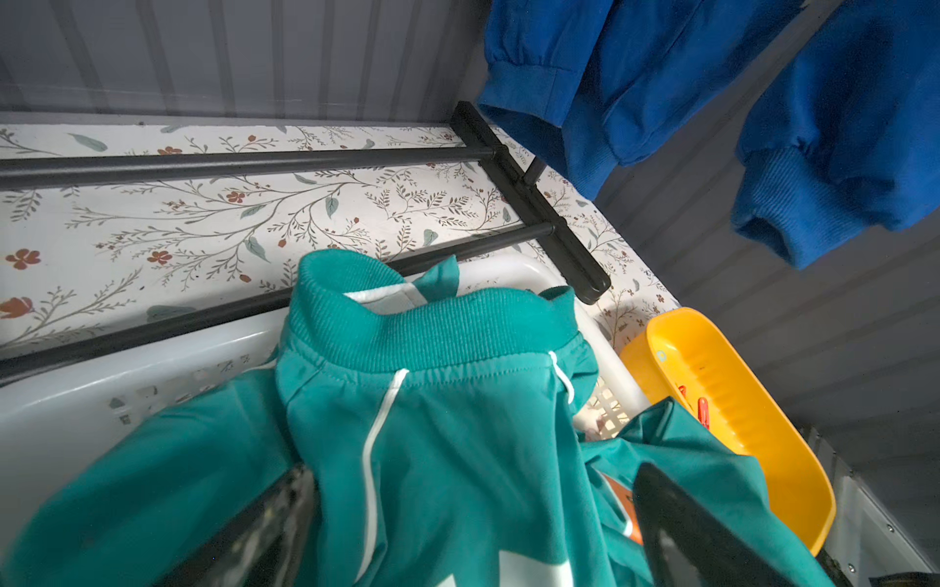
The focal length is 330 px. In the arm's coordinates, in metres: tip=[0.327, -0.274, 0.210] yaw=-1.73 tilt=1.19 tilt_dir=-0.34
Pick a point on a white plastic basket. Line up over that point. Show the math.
White plastic basket: pixel (80, 414)
Going straight down, the gripper lands at: (361, 540)
Offset right in the image ≈ -0.141 m
Offset up in the image ≈ 0.032 m
Image right, in the arm's axes = (cos(yaw), sin(yaw)) = (cos(-1.73), sin(-1.73)) = (-0.159, -0.987)
Image up, in the arm's axes = (-sin(yaw), cos(yaw)) = (0.987, -0.159)
Move = offset right × image right + offset up × image up = -0.141 × (-0.159, -0.987) + 0.032 × (0.987, -0.159) = (0.054, 0.134) m
Target = tip + move = (0.327, -0.274) + (0.054, 0.134) = (0.381, -0.140) m
Distance to move = √(0.054² + 0.134²) = 0.144 m
Lined up before moving (within 0.02 m)? 0.144 ≥ 0.02, so no
